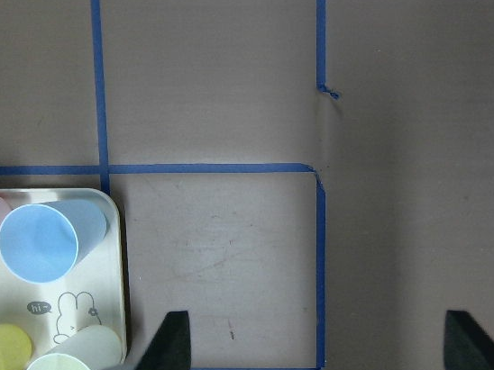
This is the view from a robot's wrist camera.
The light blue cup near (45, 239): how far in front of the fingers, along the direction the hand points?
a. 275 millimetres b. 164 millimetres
a

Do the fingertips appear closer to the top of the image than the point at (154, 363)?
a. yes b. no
a

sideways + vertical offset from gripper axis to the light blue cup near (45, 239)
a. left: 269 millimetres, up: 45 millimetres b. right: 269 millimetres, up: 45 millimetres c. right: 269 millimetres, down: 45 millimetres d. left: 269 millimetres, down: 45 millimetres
d

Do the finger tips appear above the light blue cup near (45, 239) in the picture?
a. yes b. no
b

